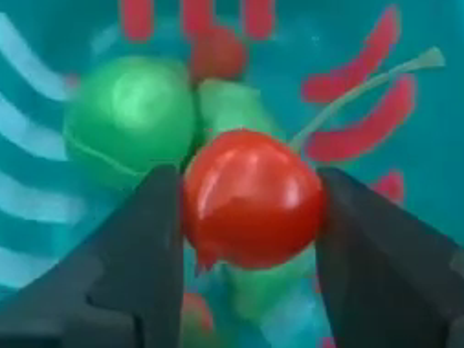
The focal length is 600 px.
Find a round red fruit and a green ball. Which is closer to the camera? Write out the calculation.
Round red fruit: pixel (252, 200), depth ≈ 9.8 cm
Green ball: pixel (131, 119), depth ≈ 20.9 cm
Compare the depths: 9.8 < 20.9
Answer: round red fruit
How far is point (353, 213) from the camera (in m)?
0.09
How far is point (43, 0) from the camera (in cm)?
23.7
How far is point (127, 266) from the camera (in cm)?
7.0
